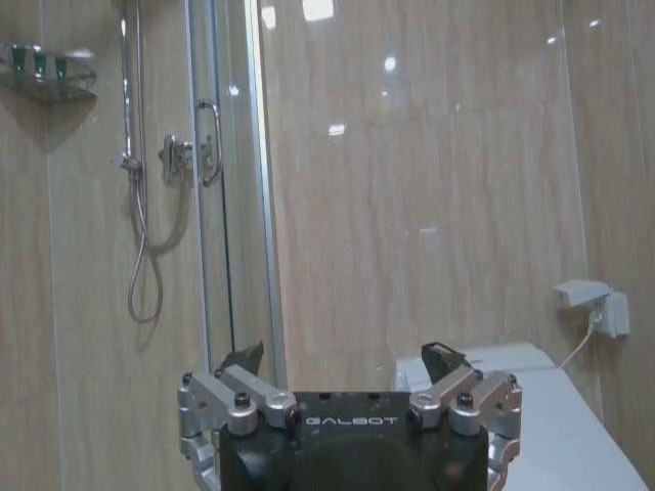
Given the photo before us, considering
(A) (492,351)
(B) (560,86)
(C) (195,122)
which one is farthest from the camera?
(B) (560,86)

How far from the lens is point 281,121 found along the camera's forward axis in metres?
1.25

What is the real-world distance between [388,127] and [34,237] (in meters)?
1.36

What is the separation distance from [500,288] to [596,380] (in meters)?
0.35

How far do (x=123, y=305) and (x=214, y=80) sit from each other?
809 mm

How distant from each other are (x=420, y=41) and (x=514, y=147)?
0.44m

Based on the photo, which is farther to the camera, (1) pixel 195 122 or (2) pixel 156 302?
(2) pixel 156 302

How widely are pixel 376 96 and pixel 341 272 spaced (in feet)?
1.64

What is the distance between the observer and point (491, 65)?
47.05 inches

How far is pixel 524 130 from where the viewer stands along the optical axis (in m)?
1.17

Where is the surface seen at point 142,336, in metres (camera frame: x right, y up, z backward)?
(-0.704, -0.251, -1.241)

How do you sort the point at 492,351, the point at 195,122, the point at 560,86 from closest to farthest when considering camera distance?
the point at 195,122 < the point at 492,351 < the point at 560,86

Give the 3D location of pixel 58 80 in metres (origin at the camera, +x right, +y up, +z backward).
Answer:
(-1.035, 0.476, -1.264)

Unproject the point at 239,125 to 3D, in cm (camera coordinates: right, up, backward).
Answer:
(-28.9, 29.2, -106.3)

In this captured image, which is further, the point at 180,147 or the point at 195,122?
the point at 180,147

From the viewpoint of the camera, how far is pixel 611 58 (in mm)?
1005

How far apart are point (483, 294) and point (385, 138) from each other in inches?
21.13

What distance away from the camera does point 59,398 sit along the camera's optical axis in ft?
4.15

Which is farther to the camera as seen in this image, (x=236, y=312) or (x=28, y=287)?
(x=28, y=287)

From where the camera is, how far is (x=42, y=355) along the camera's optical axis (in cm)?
123.9

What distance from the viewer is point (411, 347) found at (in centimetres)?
113.6

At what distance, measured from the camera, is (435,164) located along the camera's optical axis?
1.19m

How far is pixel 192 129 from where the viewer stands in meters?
0.77
